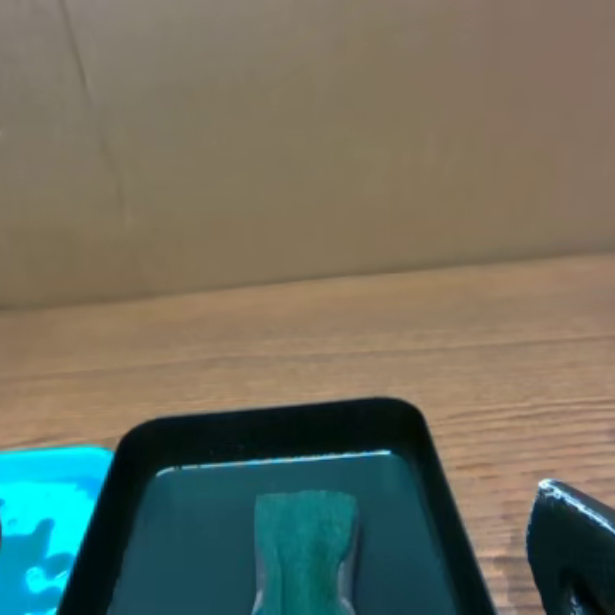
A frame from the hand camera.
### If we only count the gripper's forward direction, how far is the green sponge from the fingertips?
That'd be 14.3 centimeters.

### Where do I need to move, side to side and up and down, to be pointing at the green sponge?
Go 2.2 centimeters to the right and 15.0 centimeters down.

